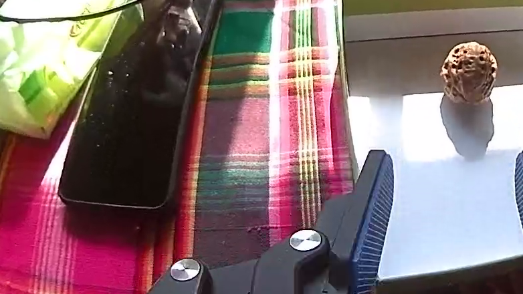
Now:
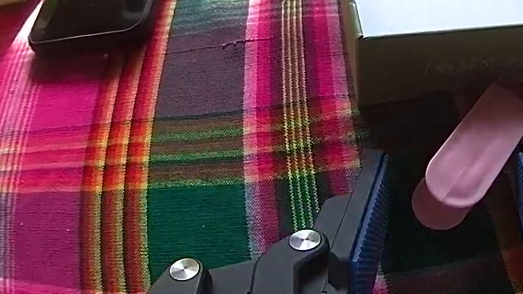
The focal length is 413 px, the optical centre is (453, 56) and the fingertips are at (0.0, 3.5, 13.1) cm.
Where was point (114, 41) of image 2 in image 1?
[144, 213]
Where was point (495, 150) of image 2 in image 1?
out of view
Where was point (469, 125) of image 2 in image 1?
out of view
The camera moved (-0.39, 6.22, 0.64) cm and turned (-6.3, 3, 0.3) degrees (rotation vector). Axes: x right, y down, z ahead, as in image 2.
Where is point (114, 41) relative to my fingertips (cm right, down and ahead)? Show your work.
Match in image 1: (144, 213)
Lens distortion: too large to triangulate
Depth by eye ≈ 12.8 cm
Right of the camera ≈ -14.0 cm
Down from the camera ≈ -0.6 cm
From the fingertips = (right, down, depth) - fingertips = (-14.0, -0.6, 12.8) - (0.0, 3.5, 13.1) = (-14.0, -4.1, -0.3) cm
Would the fingertips close on that exact spot? no
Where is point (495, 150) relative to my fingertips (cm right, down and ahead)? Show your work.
Match in image 1: out of view, so can't triangulate
Depth by eye ≈ 11.6 cm
Right of the camera = (x - centre x) · depth / focal length = (495 - 453) · 11.6 / 413 = 1.2 cm
Down from the camera = (y - centre y) · depth / focal length = (150 - 56) · 11.6 / 413 = 2.6 cm
From the fingertips = (right, down, depth) - fingertips = (1.2, 2.6, 11.6) - (0.0, 3.5, 13.1) = (1.2, -0.9, -1.5) cm
Would the fingertips close on that exact spot? maybe
